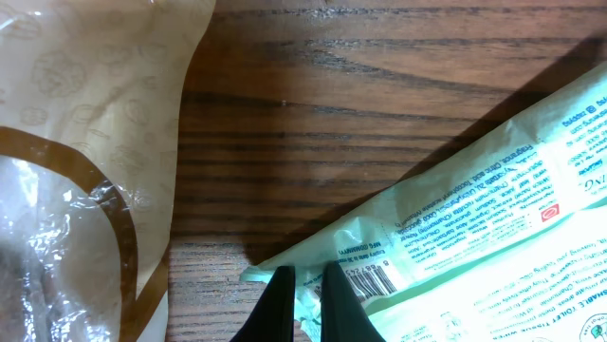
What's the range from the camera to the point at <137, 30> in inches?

2.4 inches

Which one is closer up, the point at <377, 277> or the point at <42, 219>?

The point at <42, 219>

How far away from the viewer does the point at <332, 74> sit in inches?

3.3 inches

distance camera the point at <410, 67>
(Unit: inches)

3.4 inches

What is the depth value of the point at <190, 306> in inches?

4.0 inches

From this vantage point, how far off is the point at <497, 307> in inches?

3.6 inches

